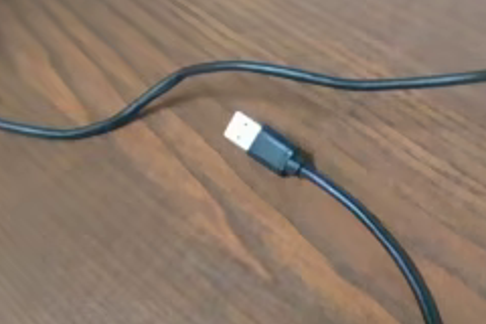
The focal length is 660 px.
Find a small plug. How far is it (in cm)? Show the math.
Location: (264, 146)
Endpoints: (230, 122), (301, 169)
Size in the image = √((301 − 230)² + (169 − 122)²) = 85 px
Physical size ≈ 3.6 cm
Depth = focal length × physical size / size in the image = 660 × 3.6 / 85 = 28.0 cm
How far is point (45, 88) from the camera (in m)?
0.32
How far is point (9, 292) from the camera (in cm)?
26.1
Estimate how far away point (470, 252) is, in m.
0.24
